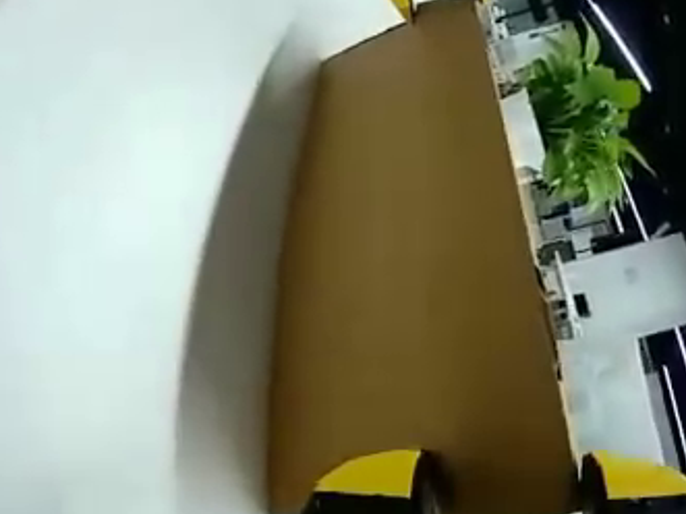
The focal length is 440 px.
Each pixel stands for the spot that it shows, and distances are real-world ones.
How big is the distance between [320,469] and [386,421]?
3.3cm

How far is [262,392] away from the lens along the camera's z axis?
0.17 metres

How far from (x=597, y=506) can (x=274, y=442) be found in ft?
0.40

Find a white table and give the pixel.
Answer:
(44,274)

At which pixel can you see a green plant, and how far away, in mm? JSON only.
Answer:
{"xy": [583, 127], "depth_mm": 667}

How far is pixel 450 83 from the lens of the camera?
7.87 inches

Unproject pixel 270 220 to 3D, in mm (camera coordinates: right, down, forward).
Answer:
(-36, -17, 211)

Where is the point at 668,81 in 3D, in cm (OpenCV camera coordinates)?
(315.1, -187.5, 325.9)

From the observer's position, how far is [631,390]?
95.2 centimetres

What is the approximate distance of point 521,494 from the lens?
100 millimetres

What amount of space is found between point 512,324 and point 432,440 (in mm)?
44

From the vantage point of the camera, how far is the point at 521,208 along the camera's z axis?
0.14 meters

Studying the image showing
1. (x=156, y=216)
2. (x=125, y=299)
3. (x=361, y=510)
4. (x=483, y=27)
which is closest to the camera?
(x=361, y=510)

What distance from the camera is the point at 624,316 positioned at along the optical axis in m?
4.08

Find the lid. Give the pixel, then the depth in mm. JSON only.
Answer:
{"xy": [405, 274], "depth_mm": 158}

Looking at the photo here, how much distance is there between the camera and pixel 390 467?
102 mm

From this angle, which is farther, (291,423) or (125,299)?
(291,423)

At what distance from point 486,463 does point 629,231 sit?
5.24m

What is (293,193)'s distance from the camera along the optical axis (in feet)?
0.75

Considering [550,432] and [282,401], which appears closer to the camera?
[550,432]
